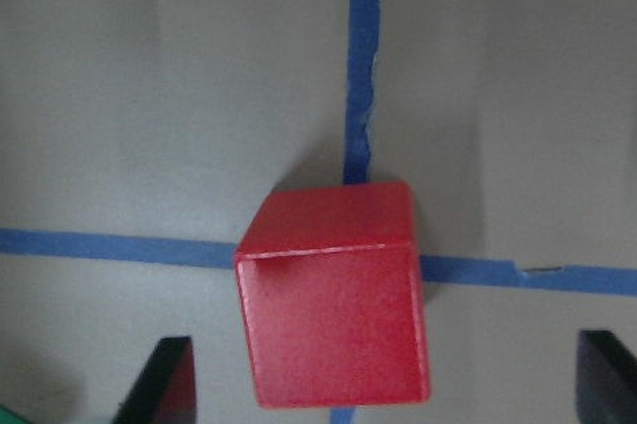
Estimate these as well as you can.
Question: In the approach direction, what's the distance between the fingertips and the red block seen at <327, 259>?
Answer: About 0.9cm.

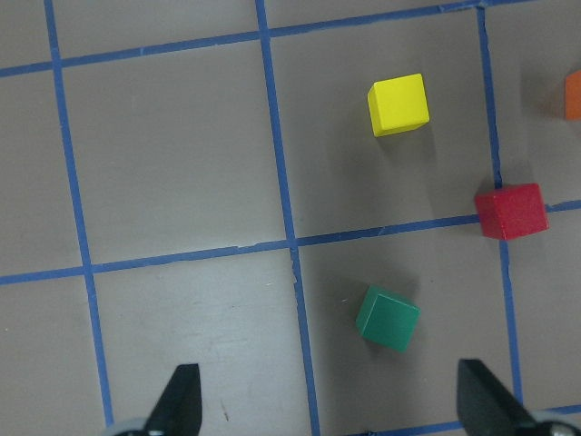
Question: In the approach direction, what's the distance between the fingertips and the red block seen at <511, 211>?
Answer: About 27.7cm.

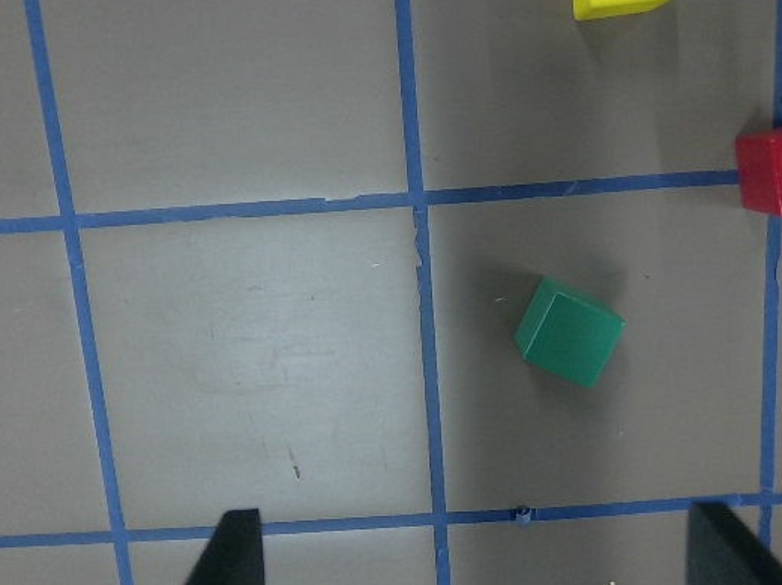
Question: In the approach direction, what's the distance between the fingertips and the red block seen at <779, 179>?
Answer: About 26.7cm.

